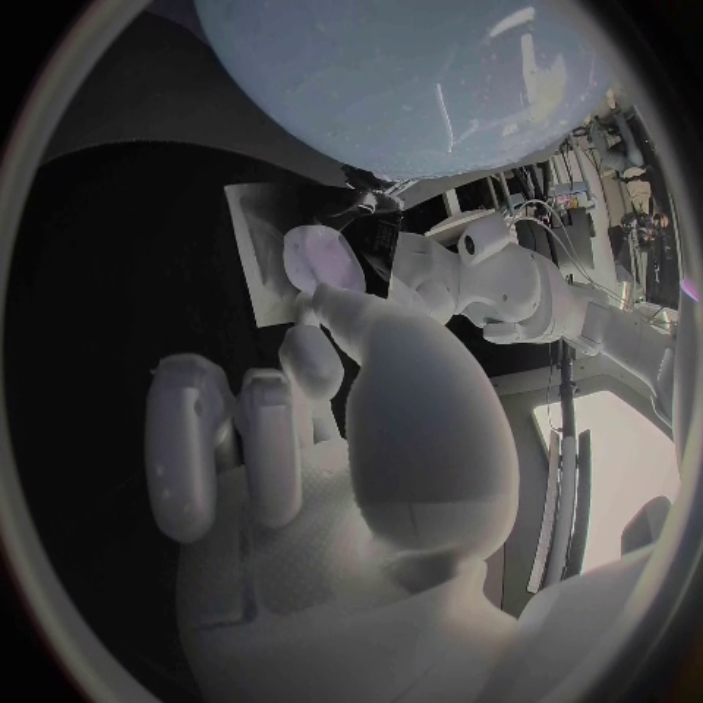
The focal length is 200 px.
| point (328, 182) camera distance (millimetres) | 327 |
| point-to-point distance point (328, 182)–point (478, 255) (millimetres) | 292 |
| straight-line distance point (306, 163) to point (337, 407) (millimetres) | 725 |
| distance from camera to point (337, 407) (millimetres) | 838 |
